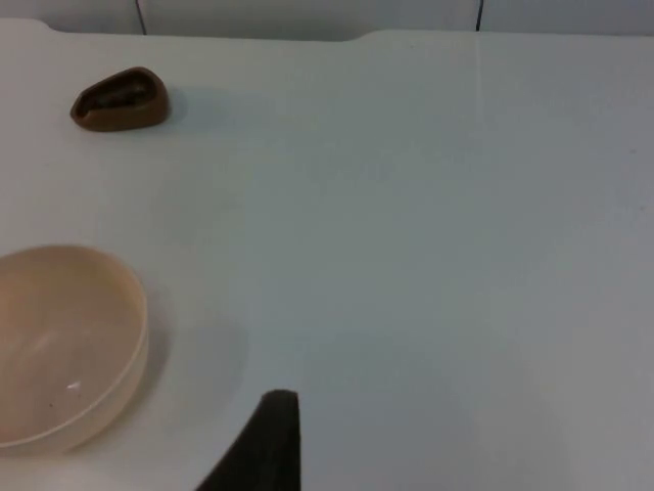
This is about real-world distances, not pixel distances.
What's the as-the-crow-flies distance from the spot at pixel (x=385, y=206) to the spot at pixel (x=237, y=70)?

26.6 centimeters

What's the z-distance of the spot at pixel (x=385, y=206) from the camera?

54.4 centimeters

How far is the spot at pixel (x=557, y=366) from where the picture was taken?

43.4 centimeters

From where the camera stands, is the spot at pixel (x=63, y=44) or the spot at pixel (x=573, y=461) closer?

The spot at pixel (x=573, y=461)

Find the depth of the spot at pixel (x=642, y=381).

42.5 centimeters

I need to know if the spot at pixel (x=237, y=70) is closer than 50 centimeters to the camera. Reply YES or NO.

NO

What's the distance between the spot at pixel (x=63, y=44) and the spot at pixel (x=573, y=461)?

68.9 centimeters

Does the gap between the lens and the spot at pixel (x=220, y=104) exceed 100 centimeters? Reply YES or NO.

NO

